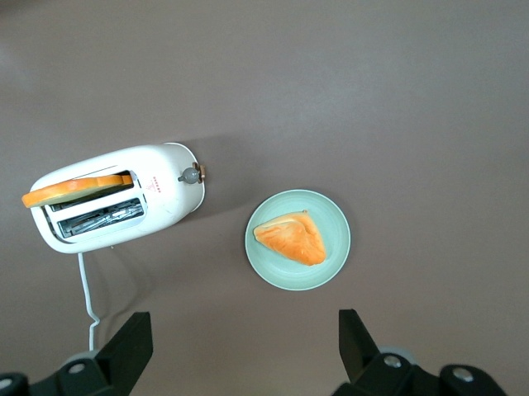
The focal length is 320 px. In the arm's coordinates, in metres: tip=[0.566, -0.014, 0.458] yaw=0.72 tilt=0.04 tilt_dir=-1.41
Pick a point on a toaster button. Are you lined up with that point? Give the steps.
Toaster button: pixel (190, 175)
Where the gripper would land: (269, 187)
Gap right in the image: about -0.111 m
Gap up in the image: about 0.039 m
Image right, in the arm's axes = (cos(yaw), sin(yaw)) = (cos(0.72), sin(0.72)) = (0.752, 0.659)
Image up, in the arm's axes = (-sin(yaw), cos(yaw)) = (-0.659, 0.752)
Move = gap right * image right + gap up * image up = -0.111 * (0.752, 0.659) + 0.039 * (-0.659, 0.752) = (-0.109, -0.044) m
New position = tip + move = (0.566, -0.014) + (-0.109, -0.044) = (0.457, -0.058) m
Distance to move = sqrt((-0.109)^2 + (-0.044)^2) = 0.118 m
Lined up (within 0.02 m)? 0.118 >= 0.02, so no
